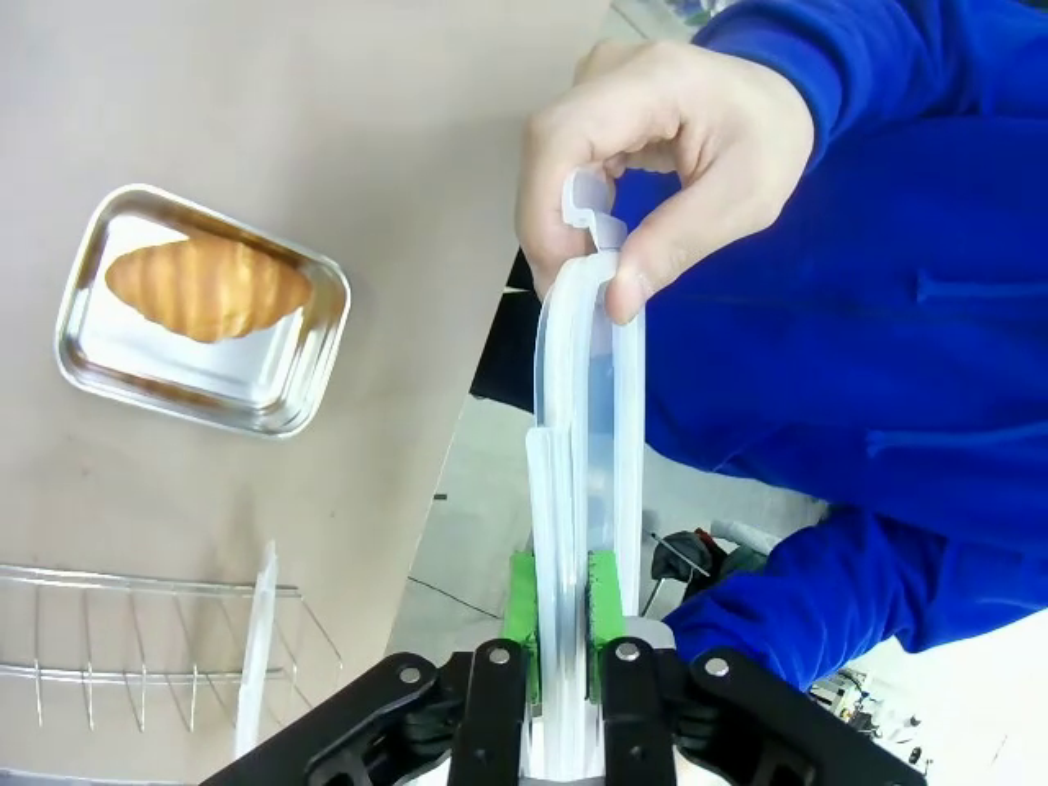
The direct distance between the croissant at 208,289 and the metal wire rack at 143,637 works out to 28.0 cm.
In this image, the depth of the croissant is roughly 33.2 cm.
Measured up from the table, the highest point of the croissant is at 4.8 cm.
